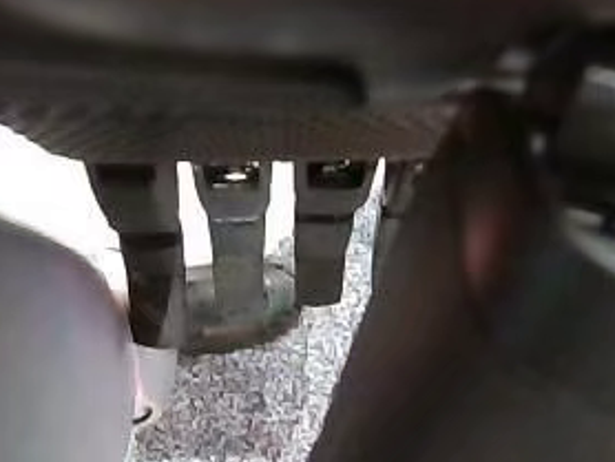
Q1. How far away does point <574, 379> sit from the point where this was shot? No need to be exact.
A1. About 56 millimeters

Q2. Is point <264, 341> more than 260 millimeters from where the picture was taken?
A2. Yep

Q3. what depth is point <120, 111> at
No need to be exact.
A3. About 71 millimeters

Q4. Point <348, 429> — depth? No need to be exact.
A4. About 75 millimeters

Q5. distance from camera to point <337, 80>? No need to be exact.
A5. About 63 millimeters

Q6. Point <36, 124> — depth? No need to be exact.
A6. About 74 millimeters

